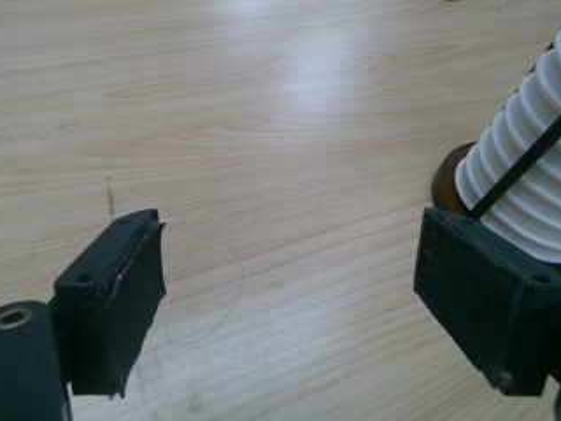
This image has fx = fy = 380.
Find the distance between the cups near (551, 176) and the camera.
About 19 centimetres.

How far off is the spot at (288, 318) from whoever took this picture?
About 19 centimetres.

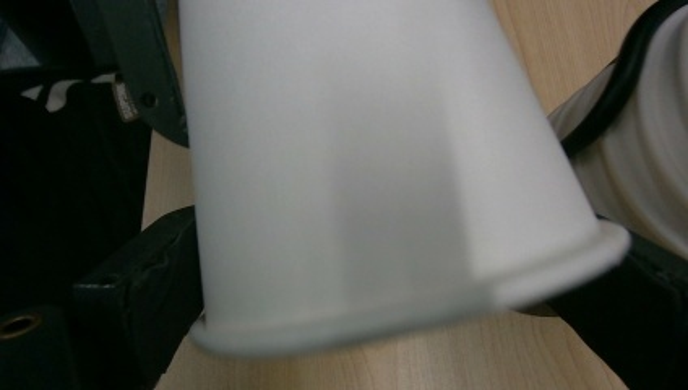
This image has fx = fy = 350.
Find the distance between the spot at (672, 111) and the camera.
About 9 centimetres.

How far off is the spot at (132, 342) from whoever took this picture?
About 6 centimetres.

